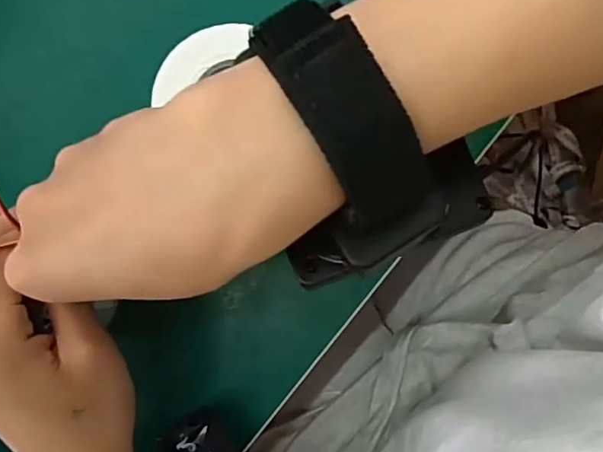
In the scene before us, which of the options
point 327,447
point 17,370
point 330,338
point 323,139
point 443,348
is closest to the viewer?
point 323,139

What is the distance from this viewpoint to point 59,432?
0.204 metres

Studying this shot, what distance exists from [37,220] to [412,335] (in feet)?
0.990

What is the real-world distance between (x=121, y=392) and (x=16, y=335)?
0.048m

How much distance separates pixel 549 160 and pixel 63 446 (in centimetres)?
78.0

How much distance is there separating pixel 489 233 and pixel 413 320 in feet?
0.330

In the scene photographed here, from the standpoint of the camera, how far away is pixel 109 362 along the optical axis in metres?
0.220

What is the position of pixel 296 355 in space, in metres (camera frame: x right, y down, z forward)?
(-0.002, 0.072, 0.288)

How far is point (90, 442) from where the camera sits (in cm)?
21.1

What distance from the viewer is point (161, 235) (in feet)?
0.470

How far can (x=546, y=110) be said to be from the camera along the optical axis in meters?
0.763

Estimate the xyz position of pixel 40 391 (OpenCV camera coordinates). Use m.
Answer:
(-0.097, 0.063, 0.198)

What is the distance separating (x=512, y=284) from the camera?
16.75 inches

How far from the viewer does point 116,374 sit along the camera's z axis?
0.222m

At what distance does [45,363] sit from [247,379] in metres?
0.117

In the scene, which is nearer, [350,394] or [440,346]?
[440,346]

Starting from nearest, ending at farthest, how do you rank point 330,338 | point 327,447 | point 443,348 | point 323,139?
point 323,139, point 330,338, point 443,348, point 327,447

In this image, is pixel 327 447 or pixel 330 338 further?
pixel 327 447

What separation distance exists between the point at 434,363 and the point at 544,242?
15.2 cm

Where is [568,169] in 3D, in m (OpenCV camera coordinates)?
(0.395, -0.077, 0.807)

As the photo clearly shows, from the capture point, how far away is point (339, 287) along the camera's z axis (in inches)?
11.26

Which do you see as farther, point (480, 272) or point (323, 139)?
point (480, 272)

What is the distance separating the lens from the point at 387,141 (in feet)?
0.434
